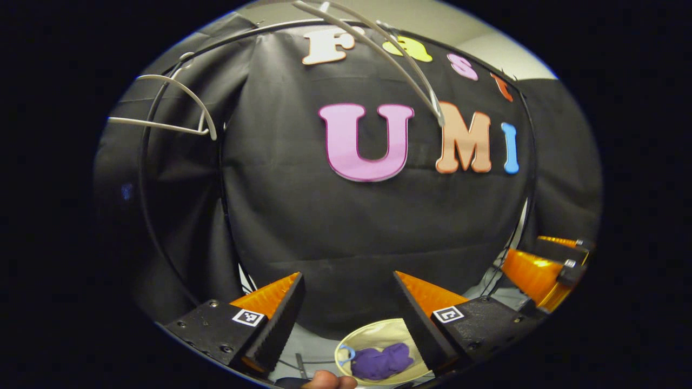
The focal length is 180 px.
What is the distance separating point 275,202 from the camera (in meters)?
0.496

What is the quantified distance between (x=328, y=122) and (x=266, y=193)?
0.312 m

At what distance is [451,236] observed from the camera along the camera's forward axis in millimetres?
565

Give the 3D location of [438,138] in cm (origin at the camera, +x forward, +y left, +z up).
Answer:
(49.1, -31.4, 22.7)

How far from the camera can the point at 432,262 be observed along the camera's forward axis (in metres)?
0.585

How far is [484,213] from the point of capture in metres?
0.554

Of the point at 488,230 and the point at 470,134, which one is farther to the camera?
the point at 488,230

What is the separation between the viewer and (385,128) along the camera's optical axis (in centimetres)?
50.3

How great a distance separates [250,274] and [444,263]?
76.8 cm

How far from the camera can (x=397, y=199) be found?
53.8cm

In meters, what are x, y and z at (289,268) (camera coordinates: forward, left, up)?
(0.511, 0.185, -0.271)

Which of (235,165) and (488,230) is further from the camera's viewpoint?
(488,230)

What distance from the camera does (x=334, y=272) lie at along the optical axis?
546mm

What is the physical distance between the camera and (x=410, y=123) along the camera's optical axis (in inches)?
19.42

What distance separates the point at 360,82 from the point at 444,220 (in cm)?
62.3

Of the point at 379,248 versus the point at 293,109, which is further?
the point at 379,248

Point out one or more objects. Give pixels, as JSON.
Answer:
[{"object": "hanger", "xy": [378, 48]}, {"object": "cream laundry hamper", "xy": [373, 327]}, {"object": "purple garment", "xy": [381, 361]}]

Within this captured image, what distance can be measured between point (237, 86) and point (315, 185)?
490 mm
